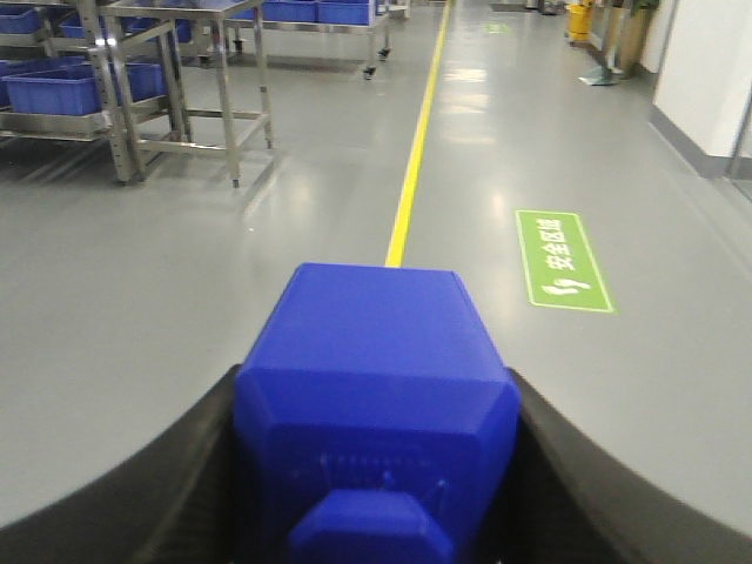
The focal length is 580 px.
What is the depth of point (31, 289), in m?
1.969
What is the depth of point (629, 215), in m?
2.540
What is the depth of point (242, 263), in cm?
213.1
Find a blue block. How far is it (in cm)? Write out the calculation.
Pixel: (374, 384)
Opposite edges: (235, 405), (517, 412)
Size in the image = sqrt((517 - 235)^2 + (412 - 405)^2) = 282 px
True size: about 4.5 cm
Depth = focal length * true size / size in the image = 580 * 4.5 / 282 = 9.3 cm
